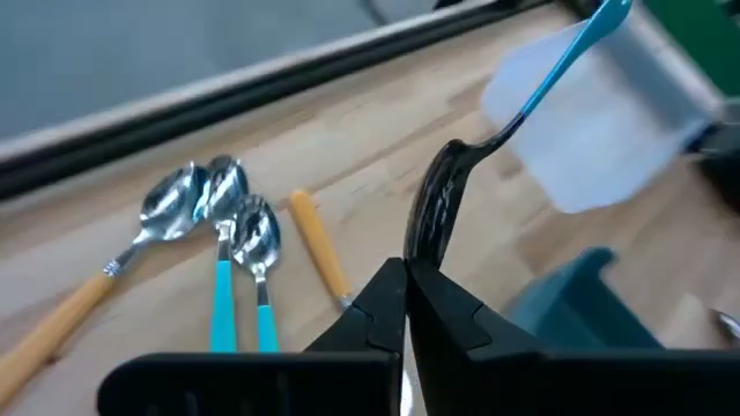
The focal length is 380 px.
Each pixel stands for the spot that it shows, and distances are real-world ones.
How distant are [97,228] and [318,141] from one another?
18.6 centimetres

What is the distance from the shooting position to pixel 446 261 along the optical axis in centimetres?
34.4

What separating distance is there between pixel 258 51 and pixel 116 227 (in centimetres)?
134.5

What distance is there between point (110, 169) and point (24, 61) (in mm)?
1319

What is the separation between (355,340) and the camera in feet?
0.20

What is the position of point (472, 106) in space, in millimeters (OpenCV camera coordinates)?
(115, -120, 431)

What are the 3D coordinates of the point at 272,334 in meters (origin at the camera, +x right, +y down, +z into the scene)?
(-0.072, 0.089, 0.268)

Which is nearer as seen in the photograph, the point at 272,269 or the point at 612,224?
the point at 272,269

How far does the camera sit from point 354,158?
355mm

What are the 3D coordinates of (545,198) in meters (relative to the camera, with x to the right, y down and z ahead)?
(0.191, -0.014, 0.413)

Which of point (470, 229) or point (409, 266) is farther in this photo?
point (470, 229)

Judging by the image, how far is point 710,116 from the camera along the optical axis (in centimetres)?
56.0

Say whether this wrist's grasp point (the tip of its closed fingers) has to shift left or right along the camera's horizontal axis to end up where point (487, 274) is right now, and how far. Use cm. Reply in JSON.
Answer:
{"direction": "right", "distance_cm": 9.8}

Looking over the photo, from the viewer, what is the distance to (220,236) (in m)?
0.28

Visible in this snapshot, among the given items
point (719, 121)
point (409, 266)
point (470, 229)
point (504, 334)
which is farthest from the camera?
point (719, 121)

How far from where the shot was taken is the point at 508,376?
0.04m

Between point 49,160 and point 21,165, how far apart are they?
0.60 inches

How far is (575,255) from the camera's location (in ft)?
1.29

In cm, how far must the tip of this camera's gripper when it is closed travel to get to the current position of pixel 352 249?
21.3

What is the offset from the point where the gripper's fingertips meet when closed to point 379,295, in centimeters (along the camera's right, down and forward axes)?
(-0.9, -0.1, -3.0)

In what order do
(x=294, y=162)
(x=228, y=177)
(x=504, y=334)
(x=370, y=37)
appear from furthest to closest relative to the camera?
1. (x=370, y=37)
2. (x=294, y=162)
3. (x=228, y=177)
4. (x=504, y=334)

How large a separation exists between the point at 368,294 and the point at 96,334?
0.25 metres

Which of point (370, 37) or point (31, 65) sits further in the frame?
point (31, 65)

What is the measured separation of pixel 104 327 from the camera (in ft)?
0.80

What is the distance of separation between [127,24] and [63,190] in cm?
138.1

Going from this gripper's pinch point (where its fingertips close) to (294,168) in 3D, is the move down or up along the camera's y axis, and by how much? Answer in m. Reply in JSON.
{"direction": "up", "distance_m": 0.057}

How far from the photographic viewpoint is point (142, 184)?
28.6cm
